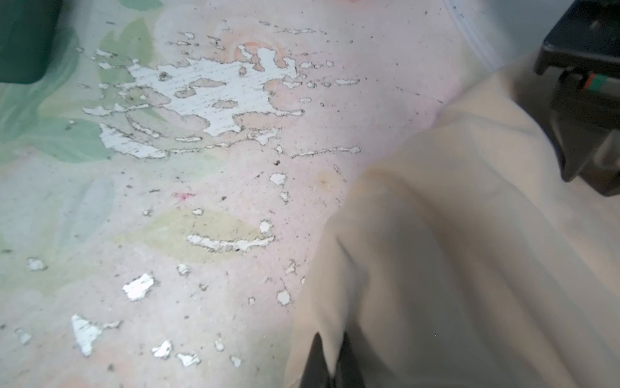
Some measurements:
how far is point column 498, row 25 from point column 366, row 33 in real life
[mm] 121 millimetres.
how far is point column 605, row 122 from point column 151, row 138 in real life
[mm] 225 millimetres.
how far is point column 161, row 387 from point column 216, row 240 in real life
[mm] 59 millimetres.
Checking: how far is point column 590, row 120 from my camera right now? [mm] 112 millimetres.
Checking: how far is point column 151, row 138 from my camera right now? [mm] 132 millimetres.
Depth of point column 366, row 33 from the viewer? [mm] 173 millimetres.
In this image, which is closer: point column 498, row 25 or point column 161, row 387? Point column 161, row 387.
